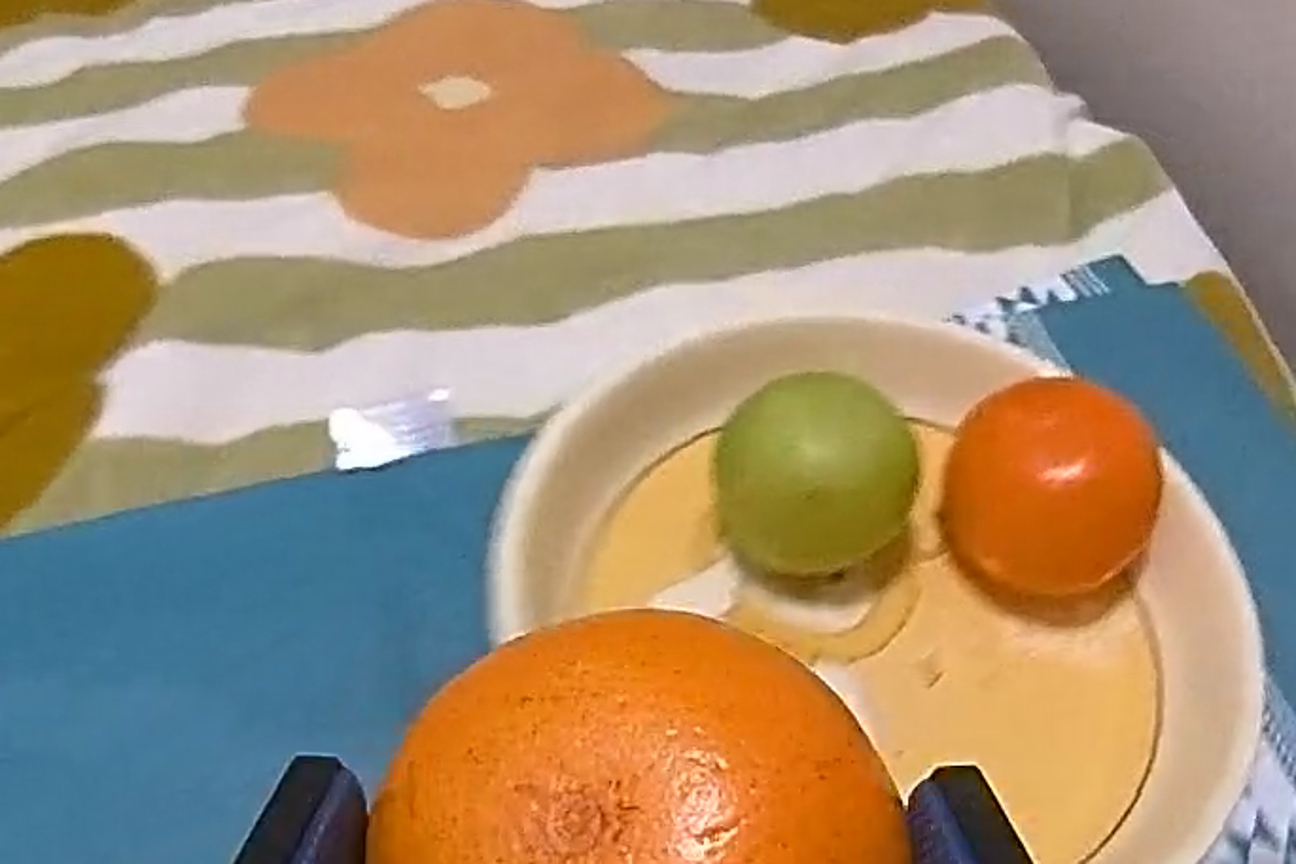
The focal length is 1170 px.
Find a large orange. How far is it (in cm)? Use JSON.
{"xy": [642, 851], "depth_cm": 10.0}
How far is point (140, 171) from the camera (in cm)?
69.8
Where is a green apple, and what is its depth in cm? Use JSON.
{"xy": [820, 460], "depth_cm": 28.2}
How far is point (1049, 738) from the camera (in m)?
0.286
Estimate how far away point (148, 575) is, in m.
0.305
